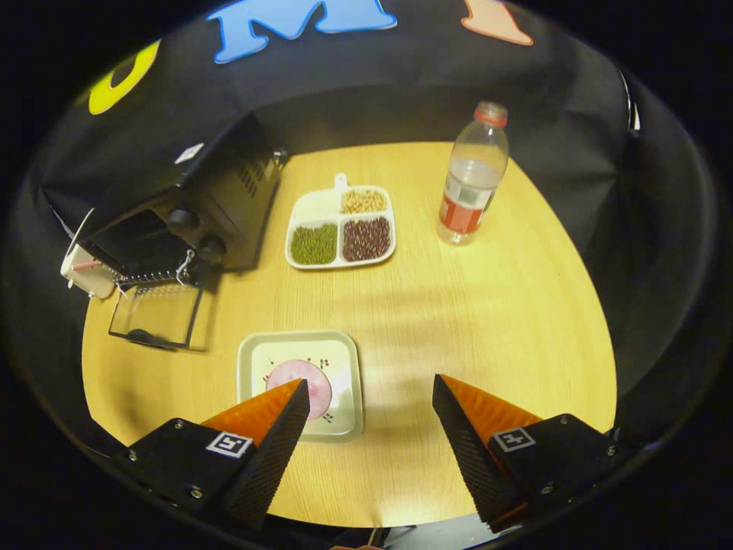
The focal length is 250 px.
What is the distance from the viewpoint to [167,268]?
0.947ft

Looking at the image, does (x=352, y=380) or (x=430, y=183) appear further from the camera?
(x=430, y=183)

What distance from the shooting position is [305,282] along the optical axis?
0.325m

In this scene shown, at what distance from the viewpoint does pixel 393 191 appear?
0.396m

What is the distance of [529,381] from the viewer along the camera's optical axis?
0.708ft

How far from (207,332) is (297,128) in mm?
473

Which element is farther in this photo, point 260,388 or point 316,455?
point 260,388

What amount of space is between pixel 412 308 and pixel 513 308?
131 mm

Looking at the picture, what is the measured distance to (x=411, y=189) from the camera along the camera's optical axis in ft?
1.294

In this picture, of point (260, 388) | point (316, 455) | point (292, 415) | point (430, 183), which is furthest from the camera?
point (430, 183)

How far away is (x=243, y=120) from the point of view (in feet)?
0.891

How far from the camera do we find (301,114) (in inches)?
15.23

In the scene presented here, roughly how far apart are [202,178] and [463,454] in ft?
1.100

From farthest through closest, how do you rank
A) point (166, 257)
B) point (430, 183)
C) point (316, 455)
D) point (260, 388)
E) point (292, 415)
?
1. point (430, 183)
2. point (166, 257)
3. point (260, 388)
4. point (316, 455)
5. point (292, 415)

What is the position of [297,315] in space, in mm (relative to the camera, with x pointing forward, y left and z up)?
(301, 88, -59)

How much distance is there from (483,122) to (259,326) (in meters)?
0.372

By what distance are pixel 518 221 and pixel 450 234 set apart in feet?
0.470

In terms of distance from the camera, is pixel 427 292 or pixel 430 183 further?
pixel 430 183

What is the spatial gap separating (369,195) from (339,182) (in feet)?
0.226

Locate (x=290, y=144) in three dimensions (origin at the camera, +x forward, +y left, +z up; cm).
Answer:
(45.4, 16.7, 32.9)

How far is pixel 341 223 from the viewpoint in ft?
1.150

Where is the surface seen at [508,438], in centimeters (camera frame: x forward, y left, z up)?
(5.9, -5.3, -6.8)

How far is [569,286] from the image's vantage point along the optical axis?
26.8cm
